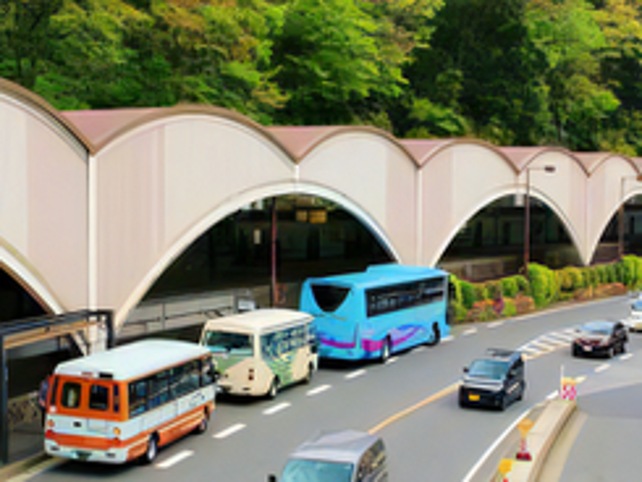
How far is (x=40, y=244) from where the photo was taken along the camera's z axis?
2771 centimetres

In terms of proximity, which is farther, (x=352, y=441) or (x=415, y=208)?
(x=415, y=208)

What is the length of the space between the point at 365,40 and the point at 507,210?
1961cm

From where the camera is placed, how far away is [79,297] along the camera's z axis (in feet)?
96.2

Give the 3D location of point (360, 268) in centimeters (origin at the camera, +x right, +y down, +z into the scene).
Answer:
(194, 136, 5363)

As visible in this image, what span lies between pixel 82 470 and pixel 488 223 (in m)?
51.8

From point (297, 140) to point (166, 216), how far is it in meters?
9.38

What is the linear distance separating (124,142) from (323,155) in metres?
12.3

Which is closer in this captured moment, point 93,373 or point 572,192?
point 93,373

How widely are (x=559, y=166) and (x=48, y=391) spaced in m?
44.2

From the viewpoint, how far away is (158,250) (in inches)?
1282

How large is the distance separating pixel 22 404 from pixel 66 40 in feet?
69.9

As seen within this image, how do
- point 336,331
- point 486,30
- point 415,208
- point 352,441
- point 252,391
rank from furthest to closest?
1. point 486,30
2. point 415,208
3. point 336,331
4. point 252,391
5. point 352,441

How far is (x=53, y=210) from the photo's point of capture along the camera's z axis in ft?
92.5

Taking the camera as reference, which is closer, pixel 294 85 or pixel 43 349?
pixel 43 349

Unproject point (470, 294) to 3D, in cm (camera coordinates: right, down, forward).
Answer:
(710, 256, 5178)

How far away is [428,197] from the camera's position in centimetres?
5081

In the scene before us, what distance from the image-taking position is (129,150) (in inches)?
1221

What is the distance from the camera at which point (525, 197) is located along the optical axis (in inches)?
2357

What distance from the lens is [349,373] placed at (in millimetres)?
37191

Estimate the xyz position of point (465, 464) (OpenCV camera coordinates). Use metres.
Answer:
(3.36, 5.22, 25.23)

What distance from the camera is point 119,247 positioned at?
101 feet

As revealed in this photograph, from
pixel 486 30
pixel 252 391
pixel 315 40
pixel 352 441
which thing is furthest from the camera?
pixel 486 30
